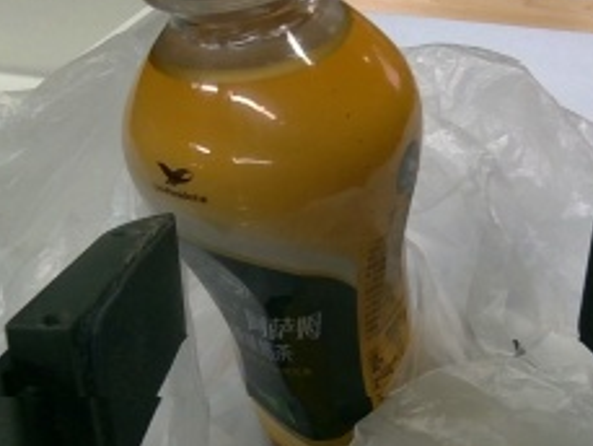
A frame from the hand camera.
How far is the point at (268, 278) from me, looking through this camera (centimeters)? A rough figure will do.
12
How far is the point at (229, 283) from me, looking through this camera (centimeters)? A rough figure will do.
12
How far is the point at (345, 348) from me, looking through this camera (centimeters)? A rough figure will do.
14
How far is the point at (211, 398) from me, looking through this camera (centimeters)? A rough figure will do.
21
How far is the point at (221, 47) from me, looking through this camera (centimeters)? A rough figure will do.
10
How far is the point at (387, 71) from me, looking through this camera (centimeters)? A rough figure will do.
11
